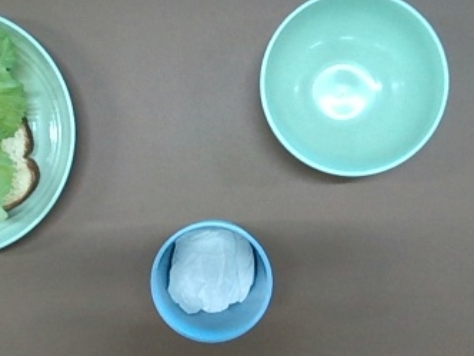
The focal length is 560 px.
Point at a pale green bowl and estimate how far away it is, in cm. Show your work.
Location: (354, 66)
Endpoints: (260, 82), (447, 82)
Size in pixels = 447 − 260 = 187 px
True size ≈ 13.4 cm
Distance from the camera = focal length × true size ÷ size in pixels = 560 × 13.4 ÷ 187 = 40.1 cm
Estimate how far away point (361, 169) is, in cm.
40.8
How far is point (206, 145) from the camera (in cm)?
45.8
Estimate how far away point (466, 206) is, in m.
0.452
